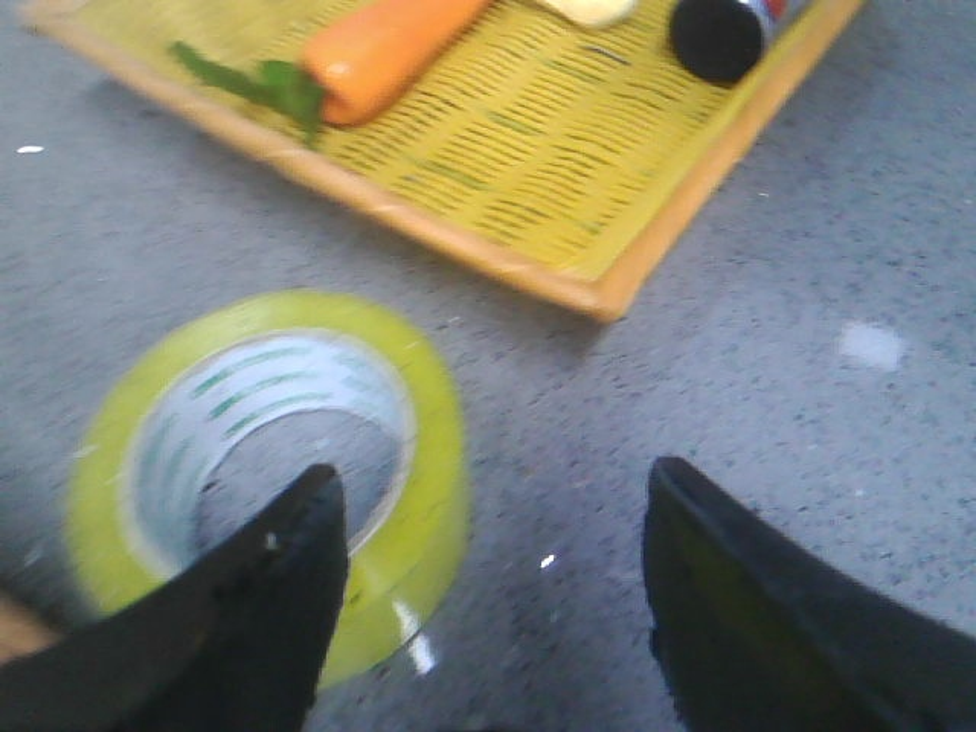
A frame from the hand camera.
With pixel x growing to the right, is the gripper's x-coordinate larger or smaller than the carrot at pixel (368, 57)'s in the camera image? larger
If this photo were printed on thin paper and viewed through the back against a light, would the bottle at pixel (720, 37) appear to the left or right of the carrot at pixel (368, 57)? left
Is pulling the bottle at pixel (720, 37) to the right in the photo a way to move it away from the tape at pixel (272, 357)? yes
